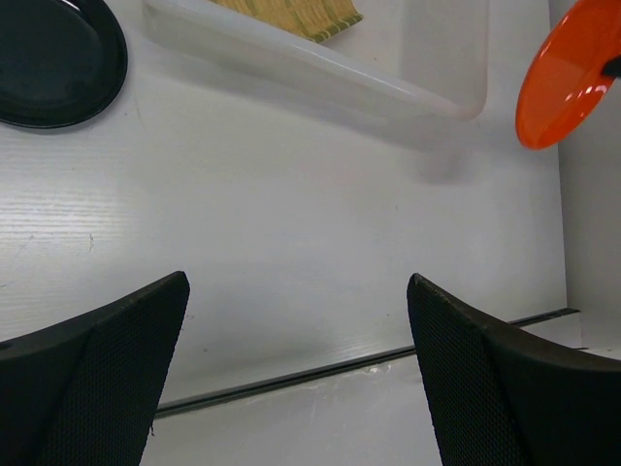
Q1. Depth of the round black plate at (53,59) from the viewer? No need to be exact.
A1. Around 0.34 m.

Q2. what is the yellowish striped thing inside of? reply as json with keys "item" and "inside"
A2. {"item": "yellowish striped thing", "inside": "clear plastic container"}

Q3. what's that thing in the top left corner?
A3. it's a round black plate, partly cut off by the edge of the picture.

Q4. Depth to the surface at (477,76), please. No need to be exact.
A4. 0.44 m, roughly.

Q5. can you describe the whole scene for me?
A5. the camera looks down on a pale, worn surface, with two dark gripper fingers coming in from the bottom corners. several items sit around the top edge, some of them only partly in view, and the middle of the surface is empty. a dark line runs across the lower part of the picture.

